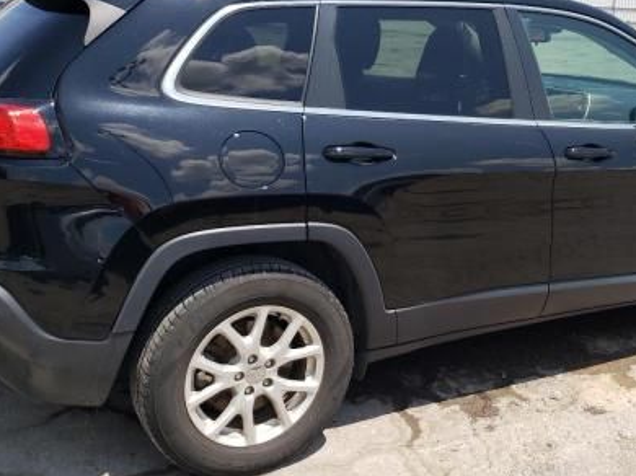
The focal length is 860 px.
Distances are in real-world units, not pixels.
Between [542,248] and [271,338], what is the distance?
1.18 meters

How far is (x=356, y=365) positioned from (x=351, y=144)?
906 mm

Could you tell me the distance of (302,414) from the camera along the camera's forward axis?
3135 mm

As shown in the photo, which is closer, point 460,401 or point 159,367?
point 159,367

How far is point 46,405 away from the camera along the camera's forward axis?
11.9ft

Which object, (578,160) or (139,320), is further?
(578,160)

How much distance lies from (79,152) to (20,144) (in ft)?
0.58

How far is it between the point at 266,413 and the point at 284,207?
2.56 feet

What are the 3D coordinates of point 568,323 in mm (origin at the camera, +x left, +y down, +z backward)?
(-1326, 455, -4523)

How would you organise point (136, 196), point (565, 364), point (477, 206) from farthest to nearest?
point (565, 364), point (477, 206), point (136, 196)

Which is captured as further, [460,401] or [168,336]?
[460,401]

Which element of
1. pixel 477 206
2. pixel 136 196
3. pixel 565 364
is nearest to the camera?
pixel 136 196

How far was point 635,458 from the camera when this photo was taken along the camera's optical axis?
325cm

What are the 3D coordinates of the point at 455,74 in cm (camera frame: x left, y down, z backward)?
(-54, -64, -332)

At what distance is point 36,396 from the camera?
2899 mm

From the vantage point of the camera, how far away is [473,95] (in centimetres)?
332

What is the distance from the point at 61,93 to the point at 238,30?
62 cm

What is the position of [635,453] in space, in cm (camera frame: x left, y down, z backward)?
(-122, 83, -328)

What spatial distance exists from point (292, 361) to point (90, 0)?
1391 millimetres

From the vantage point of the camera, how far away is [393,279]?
319 cm

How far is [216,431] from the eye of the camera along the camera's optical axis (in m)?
3.00

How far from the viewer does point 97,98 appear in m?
2.72

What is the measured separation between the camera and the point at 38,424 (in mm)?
3460
